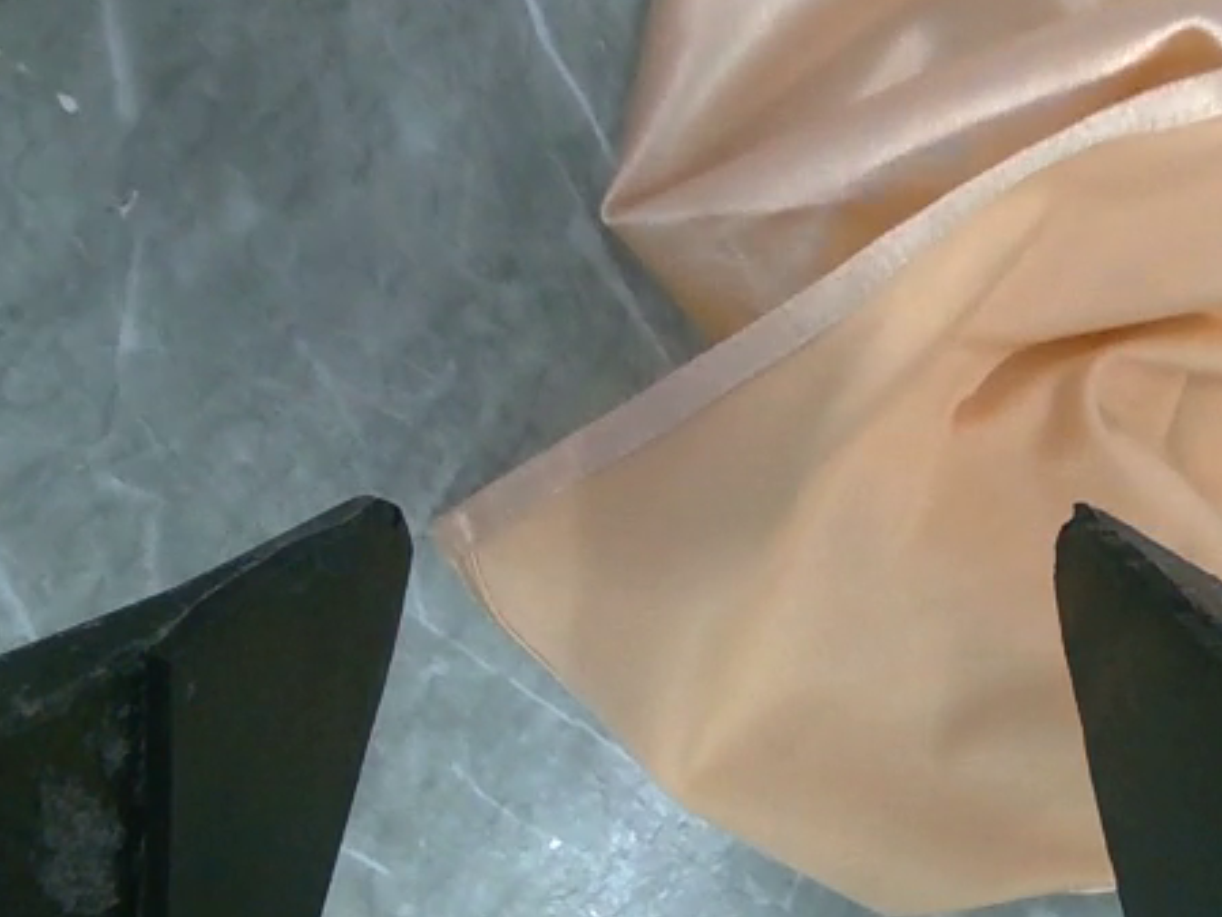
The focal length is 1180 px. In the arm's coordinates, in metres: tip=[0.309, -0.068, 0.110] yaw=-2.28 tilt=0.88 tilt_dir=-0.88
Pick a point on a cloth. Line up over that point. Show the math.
Cloth: pixel (1155, 17)
Going straight down, the gripper lands at: (656, 462)
Gap right in the picture ≈ 0.086 m
Gap up in the picture ≈ 0.083 m
Picture right, in the arm's axes = (cos(yaw), sin(yaw)) = (cos(-2.28), sin(-2.28)) = (-0.651, -0.759)
Picture up, in the arm's axes = (-sin(yaw), cos(yaw)) = (0.759, -0.651)
Move = gap right * picture right + gap up * picture up = 0.086 * (-0.651, -0.759) + 0.083 * (0.759, -0.651) = (0.007, -0.119) m
New position = tip + move = (0.309, -0.068) + (0.007, -0.119) = (0.316, -0.187) m
Distance to move = sqrt(0.007^2 + (-0.119)^2) = 0.119 m
Lined up before moving (within 0.02 m)? 0.119 >= 0.02, so no
